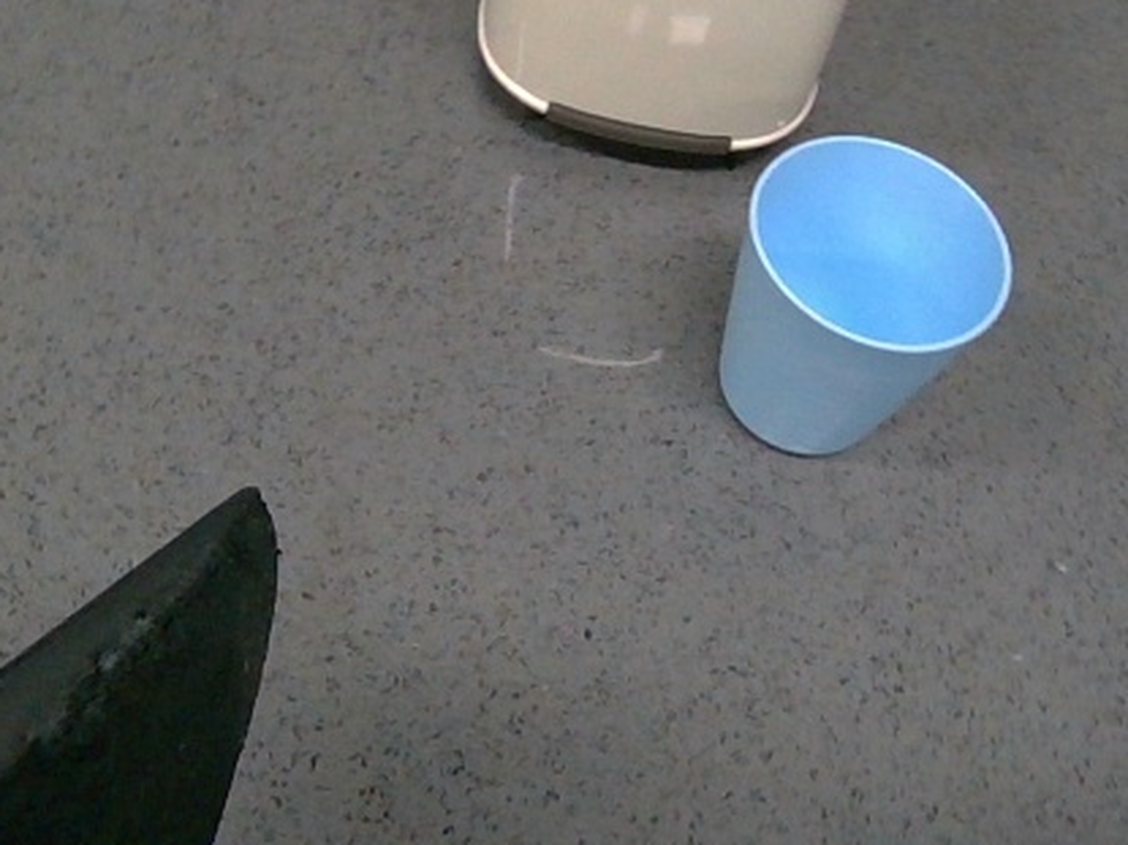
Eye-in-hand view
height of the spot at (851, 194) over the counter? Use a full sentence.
Measured up from the counter, the spot at (851, 194) is at 6.1 cm.
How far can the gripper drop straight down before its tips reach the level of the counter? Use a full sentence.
To bring its tips level with the counter, the hand must descend 21.1 cm.
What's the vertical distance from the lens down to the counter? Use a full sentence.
The lens's height over the counter is 30.2 cm.
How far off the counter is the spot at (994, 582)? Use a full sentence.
Relative to the counter, the height of the spot at (994, 582) is 0.0 cm.
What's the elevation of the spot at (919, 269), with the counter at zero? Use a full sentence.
The spot at (919, 269) is 5.0 cm above the counter.
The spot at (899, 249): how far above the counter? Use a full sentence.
Relative to the counter, the height of the spot at (899, 249) is 5.0 cm.
